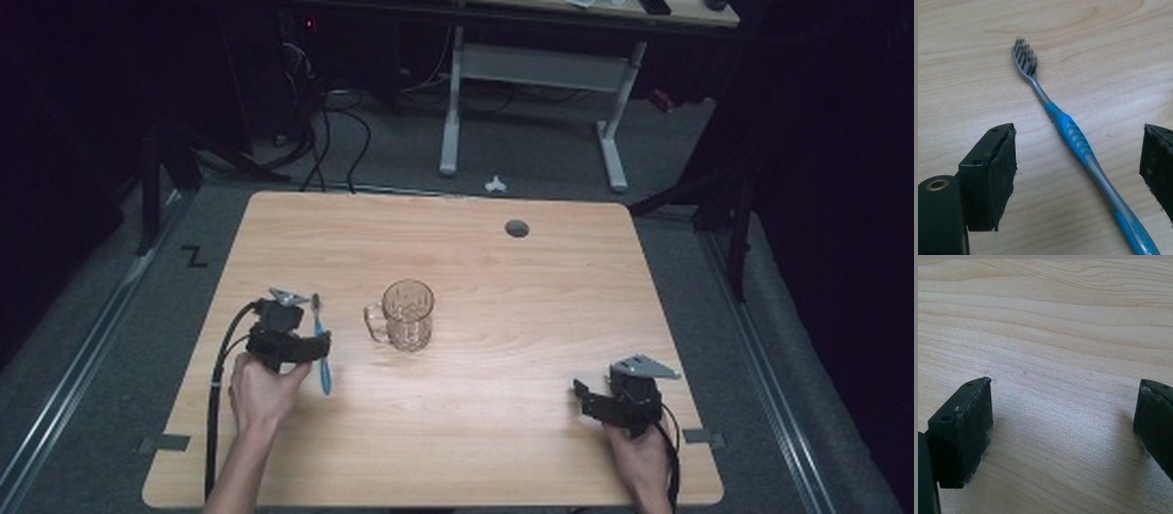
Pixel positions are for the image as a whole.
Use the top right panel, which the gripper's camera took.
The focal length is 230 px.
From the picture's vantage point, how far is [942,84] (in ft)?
0.593

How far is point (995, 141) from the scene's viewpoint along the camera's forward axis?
85 mm

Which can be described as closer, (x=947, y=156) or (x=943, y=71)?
(x=947, y=156)

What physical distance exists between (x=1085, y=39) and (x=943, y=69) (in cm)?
11.6

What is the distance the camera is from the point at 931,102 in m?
0.176

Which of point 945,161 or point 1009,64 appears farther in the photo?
point 1009,64

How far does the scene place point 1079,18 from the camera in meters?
0.196

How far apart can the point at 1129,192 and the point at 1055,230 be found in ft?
0.171

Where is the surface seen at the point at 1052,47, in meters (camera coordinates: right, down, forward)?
(0.006, -0.065, 0.187)

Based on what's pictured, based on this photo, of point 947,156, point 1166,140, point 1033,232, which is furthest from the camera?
point 947,156

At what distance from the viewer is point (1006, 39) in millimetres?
193

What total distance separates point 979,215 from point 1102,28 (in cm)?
17.6

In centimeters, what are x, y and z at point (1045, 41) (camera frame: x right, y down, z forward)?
(0.1, -7.0, 18.9)

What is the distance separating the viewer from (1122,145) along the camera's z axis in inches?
6.09

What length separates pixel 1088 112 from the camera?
0.541 ft

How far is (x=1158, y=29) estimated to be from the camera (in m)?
0.187

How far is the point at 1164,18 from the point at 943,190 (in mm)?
212

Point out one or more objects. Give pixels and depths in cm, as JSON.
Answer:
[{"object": "toothbrush", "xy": [1082, 152], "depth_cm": 14.4}]
